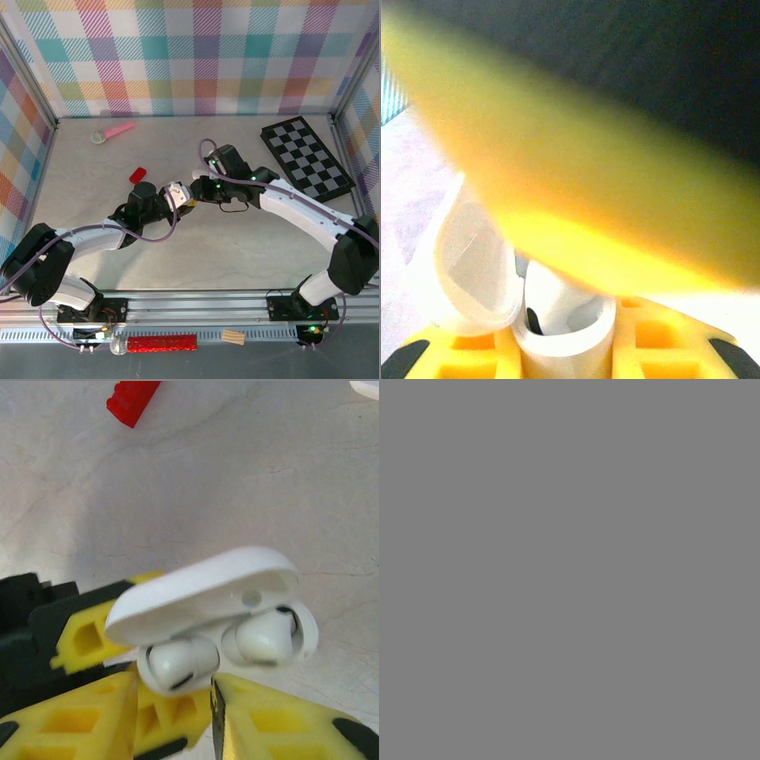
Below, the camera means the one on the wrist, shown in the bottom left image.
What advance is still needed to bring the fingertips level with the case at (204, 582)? About 0.6 cm, forward only.
